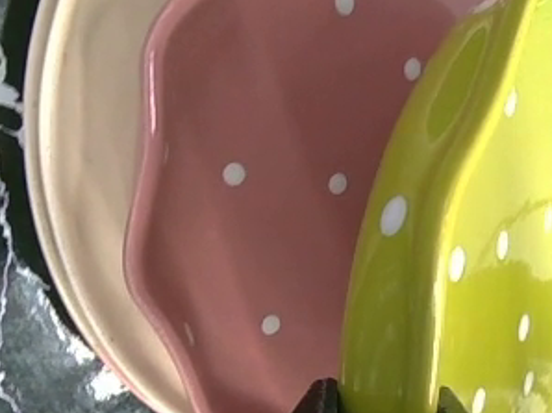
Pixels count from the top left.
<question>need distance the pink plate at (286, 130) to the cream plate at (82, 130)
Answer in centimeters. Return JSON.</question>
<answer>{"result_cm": 5.2}</answer>
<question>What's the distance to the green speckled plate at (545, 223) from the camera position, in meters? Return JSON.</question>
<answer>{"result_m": 0.193}</answer>
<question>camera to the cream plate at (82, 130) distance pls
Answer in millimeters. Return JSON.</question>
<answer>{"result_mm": 179}</answer>
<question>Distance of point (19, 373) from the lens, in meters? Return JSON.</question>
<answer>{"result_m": 0.205}</answer>
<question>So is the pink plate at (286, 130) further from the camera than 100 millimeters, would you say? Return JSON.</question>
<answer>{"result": true}</answer>
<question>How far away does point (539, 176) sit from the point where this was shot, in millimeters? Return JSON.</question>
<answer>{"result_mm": 187}</answer>
